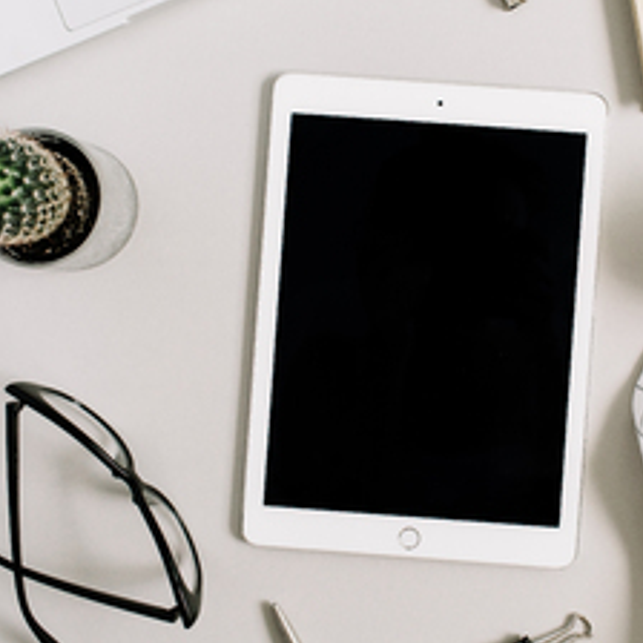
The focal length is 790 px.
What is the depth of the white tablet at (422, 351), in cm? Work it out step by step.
Edges: (441, 83), (407, 558)
True size ≈ 33.7 cm
Size in the image = √((441 − 407)² + (558 − 83)²) = 476 px
Depth = focal length × true size / size in the image = 790 × 33.7 / 476 = 55.9 cm
